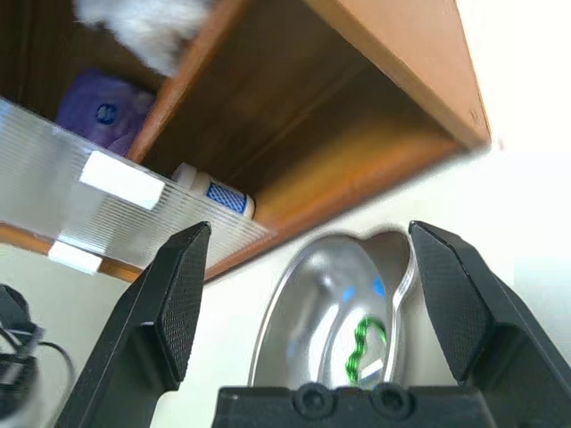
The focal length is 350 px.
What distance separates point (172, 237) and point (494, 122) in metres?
0.20

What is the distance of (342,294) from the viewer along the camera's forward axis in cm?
26.0

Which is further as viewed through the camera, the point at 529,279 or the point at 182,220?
the point at 182,220

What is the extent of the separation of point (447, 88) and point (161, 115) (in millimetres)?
182

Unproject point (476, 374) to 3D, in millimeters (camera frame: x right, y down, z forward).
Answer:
(42, 35, 76)

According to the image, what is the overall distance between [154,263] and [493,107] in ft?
0.71

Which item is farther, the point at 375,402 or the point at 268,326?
the point at 268,326

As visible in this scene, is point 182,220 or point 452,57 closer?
point 452,57

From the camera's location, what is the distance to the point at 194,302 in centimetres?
8.9

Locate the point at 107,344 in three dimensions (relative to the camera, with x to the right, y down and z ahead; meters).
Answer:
(-0.032, 0.024, 0.065)

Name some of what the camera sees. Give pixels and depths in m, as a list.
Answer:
- white bottles (212, 190): 0.445 m
- purple box (101, 111): 0.424 m

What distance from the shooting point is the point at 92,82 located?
0.43 m

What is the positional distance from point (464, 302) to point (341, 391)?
0.116 feet

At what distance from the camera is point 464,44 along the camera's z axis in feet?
0.80

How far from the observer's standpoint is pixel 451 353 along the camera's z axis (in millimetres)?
83

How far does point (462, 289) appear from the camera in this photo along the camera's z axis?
0.08 m

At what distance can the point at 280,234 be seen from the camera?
13.85 inches

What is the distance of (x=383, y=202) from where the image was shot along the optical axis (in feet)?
0.85
